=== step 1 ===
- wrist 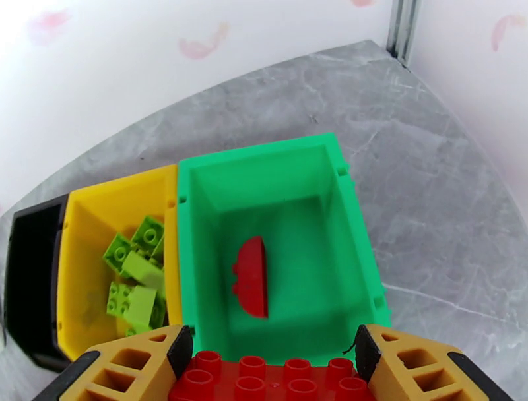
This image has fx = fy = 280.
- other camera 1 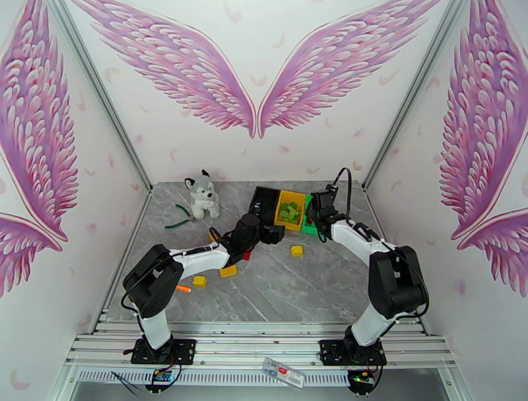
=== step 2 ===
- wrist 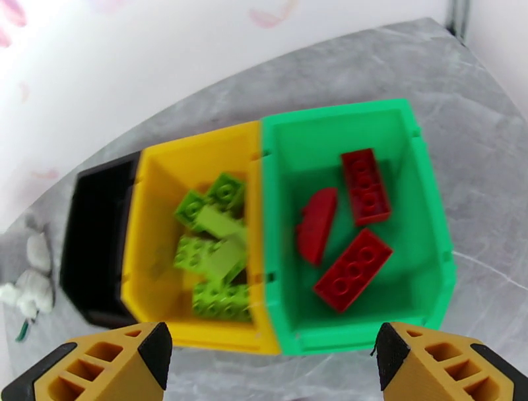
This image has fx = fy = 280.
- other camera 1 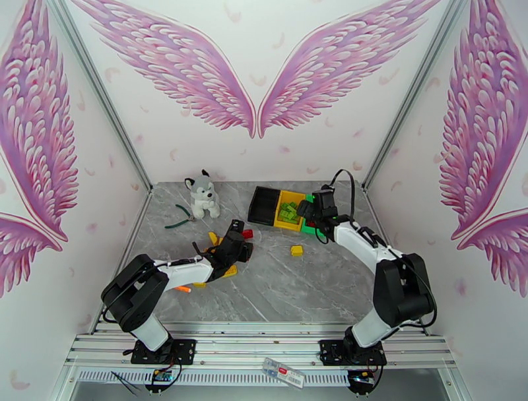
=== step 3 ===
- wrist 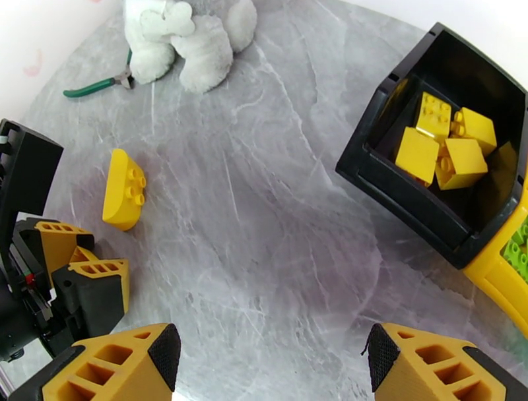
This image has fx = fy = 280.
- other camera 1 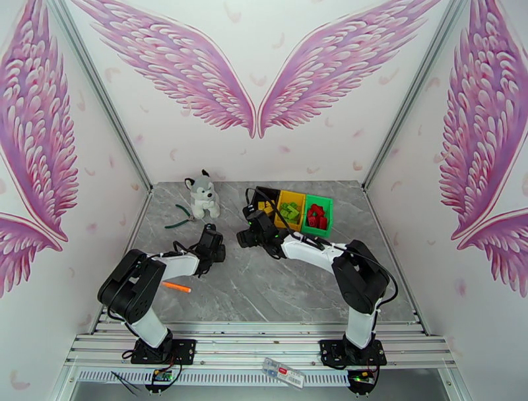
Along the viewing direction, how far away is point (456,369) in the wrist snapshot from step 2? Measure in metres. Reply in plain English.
It's about 0.057 m away.
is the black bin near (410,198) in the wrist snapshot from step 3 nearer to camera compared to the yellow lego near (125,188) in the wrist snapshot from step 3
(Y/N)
Y.
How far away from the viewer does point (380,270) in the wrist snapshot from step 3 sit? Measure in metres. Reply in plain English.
Roughly 0.188 m from the viewpoint.
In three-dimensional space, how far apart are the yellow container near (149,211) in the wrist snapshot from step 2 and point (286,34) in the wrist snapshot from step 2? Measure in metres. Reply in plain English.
0.282 m or so.
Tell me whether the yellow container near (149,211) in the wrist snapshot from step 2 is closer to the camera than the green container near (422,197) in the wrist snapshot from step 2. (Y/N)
N.
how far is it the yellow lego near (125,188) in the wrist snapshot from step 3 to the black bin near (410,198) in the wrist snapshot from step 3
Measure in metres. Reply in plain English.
roughly 0.207 m
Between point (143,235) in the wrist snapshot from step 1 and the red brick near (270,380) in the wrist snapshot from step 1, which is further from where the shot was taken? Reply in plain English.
It would be point (143,235) in the wrist snapshot from step 1.
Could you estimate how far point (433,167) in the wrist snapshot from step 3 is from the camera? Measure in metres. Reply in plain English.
The depth is 0.177 m.
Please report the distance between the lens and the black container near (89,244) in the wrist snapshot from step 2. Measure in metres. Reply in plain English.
About 0.277 m.
